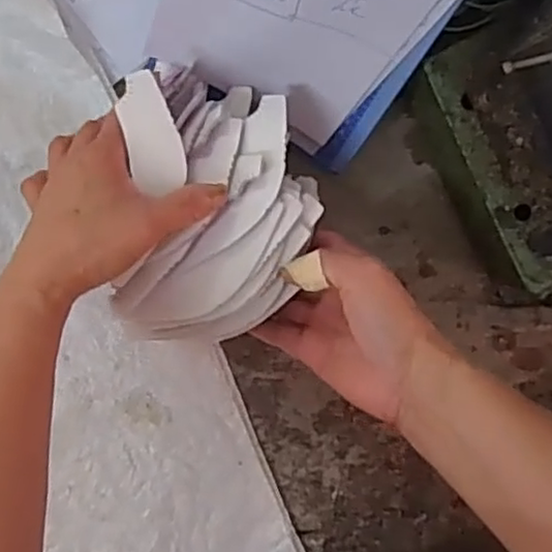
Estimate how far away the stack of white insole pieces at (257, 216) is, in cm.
41.0
